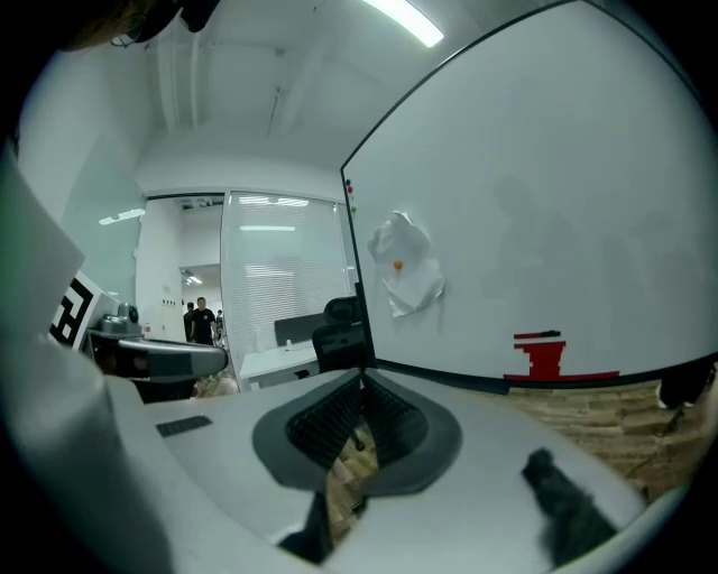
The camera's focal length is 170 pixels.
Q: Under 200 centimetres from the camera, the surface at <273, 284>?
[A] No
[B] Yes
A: B
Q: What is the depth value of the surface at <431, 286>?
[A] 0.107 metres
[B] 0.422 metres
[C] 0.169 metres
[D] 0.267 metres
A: B
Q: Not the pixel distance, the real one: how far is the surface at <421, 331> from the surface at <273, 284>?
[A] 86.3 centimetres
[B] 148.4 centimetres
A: B
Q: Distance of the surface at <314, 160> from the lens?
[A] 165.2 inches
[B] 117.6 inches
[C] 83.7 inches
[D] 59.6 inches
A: C
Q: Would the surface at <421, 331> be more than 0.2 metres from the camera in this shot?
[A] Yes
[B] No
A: A
